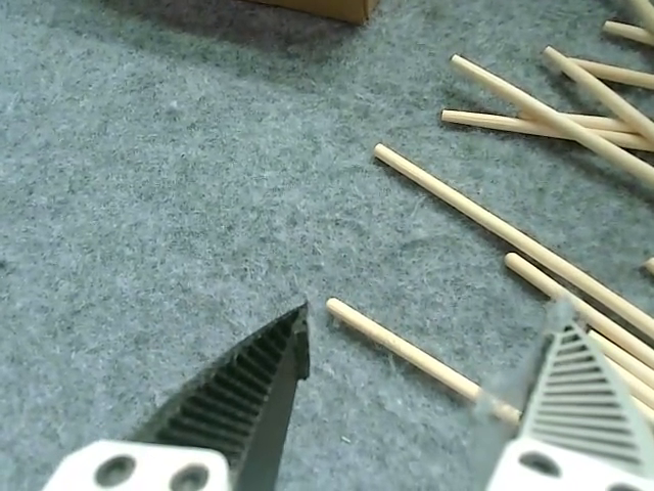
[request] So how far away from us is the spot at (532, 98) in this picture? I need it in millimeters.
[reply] 199 mm
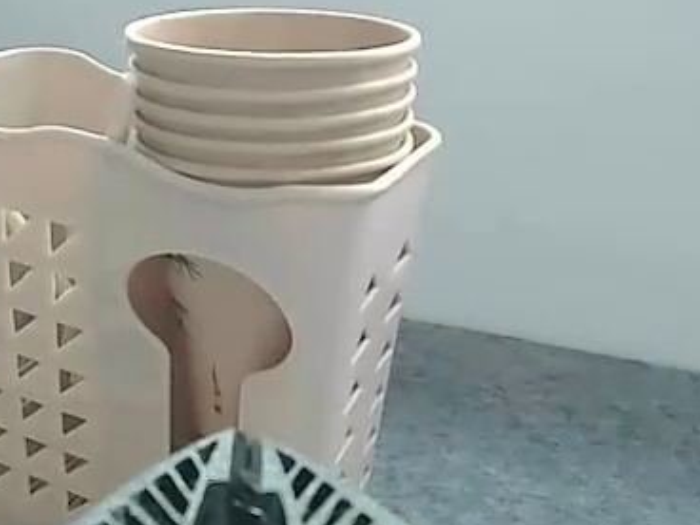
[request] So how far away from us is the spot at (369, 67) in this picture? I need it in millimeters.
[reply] 198 mm
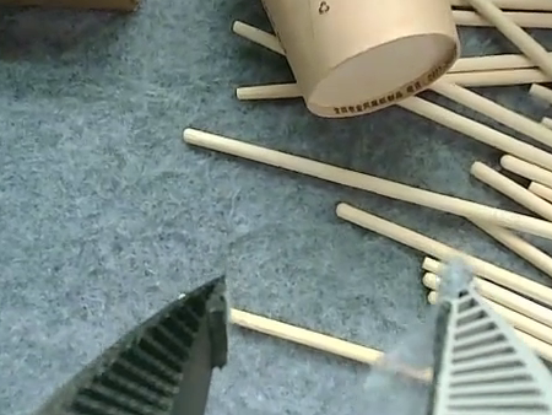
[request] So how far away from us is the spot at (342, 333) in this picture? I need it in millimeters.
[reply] 212 mm
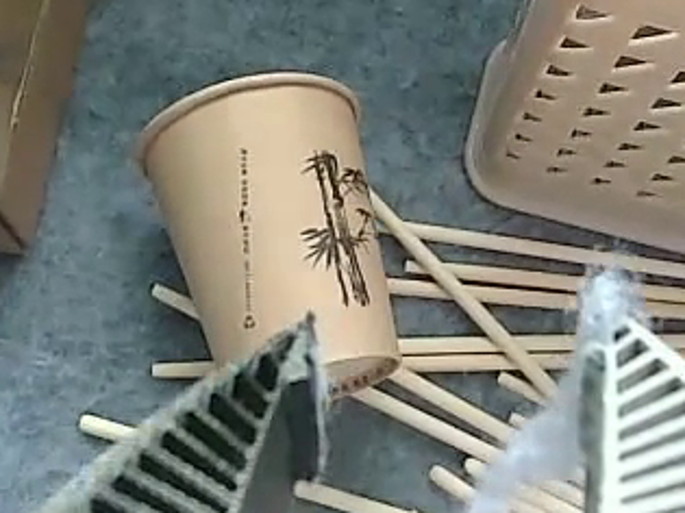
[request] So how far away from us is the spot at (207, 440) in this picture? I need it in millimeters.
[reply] 112 mm
